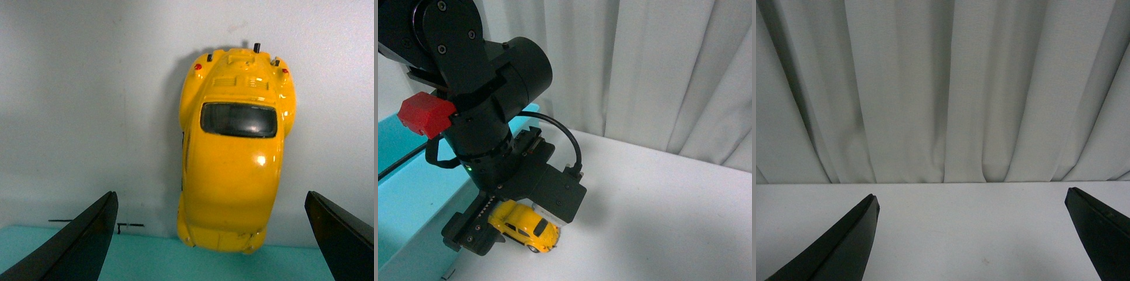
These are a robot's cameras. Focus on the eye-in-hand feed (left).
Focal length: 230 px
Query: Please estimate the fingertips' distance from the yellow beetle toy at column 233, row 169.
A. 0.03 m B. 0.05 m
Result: A
